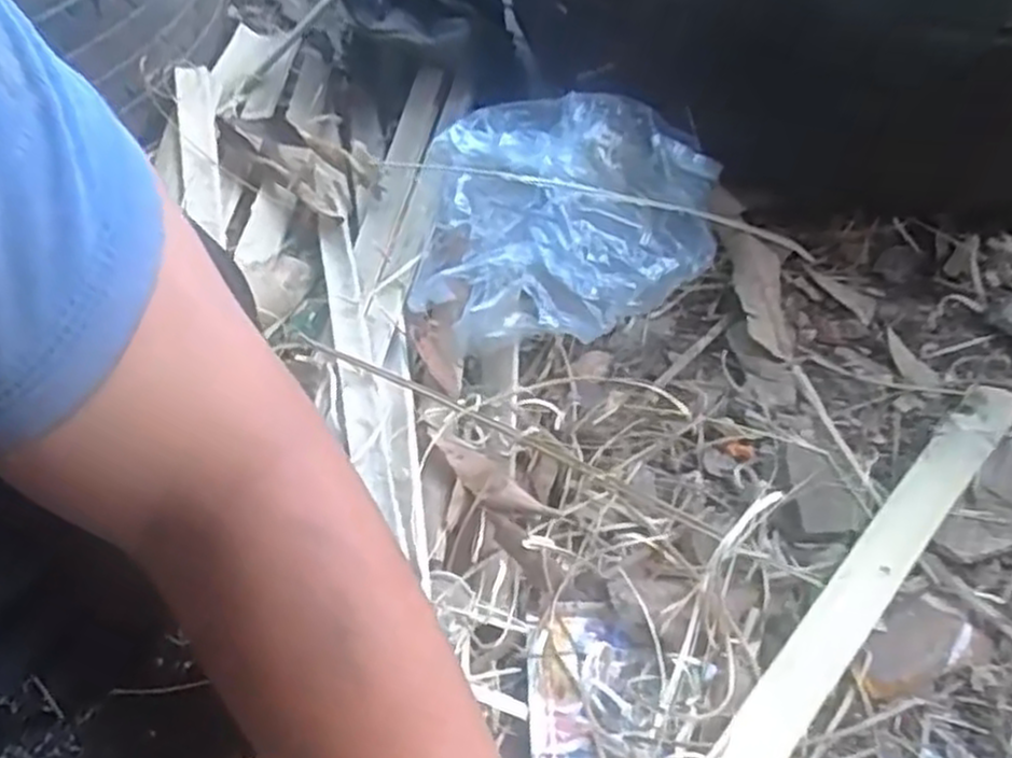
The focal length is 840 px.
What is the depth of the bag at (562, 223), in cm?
53.0
